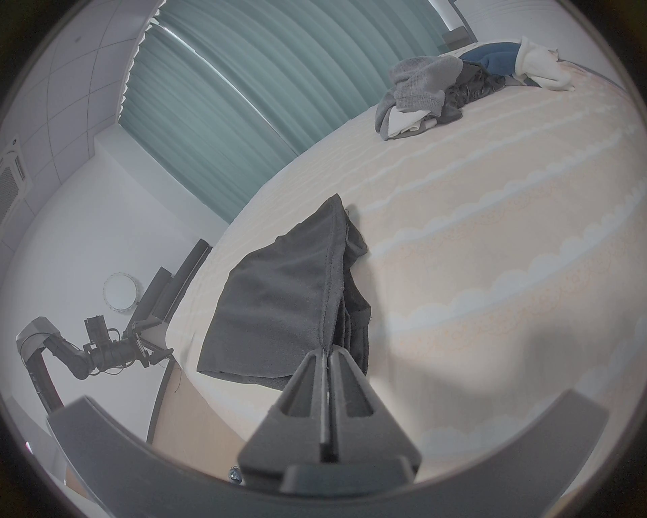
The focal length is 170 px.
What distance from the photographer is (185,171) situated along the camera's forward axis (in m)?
1.812

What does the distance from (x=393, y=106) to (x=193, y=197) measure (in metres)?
2.781

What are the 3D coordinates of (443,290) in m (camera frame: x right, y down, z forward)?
(0.081, 0.021, 0.103)

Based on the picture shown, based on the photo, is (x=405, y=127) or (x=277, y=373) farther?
(x=405, y=127)

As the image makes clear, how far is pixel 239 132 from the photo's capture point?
4.672 ft

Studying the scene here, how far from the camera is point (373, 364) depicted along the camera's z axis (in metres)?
0.102

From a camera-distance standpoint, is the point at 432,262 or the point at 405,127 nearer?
the point at 432,262

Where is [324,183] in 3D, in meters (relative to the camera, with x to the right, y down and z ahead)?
(0.004, -0.174, 0.383)

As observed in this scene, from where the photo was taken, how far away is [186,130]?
137.5 centimetres

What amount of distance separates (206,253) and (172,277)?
57.1cm

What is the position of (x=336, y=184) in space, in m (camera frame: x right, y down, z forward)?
(0.027, -0.150, 0.335)

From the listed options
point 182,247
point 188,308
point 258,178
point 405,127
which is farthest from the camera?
point 182,247

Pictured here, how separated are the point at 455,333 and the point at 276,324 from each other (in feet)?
0.484

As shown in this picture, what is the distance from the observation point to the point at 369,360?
0.354 ft

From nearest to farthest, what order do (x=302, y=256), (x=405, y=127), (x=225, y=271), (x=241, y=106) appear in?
(x=302, y=256)
(x=405, y=127)
(x=225, y=271)
(x=241, y=106)

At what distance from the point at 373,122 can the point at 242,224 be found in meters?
0.730

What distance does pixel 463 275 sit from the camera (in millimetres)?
98

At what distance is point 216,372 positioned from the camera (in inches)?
7.31

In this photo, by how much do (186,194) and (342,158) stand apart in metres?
2.651

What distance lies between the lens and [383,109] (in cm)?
31.9

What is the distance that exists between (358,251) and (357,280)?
28mm

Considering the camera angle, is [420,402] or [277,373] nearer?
[420,402]

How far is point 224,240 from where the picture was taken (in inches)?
35.03
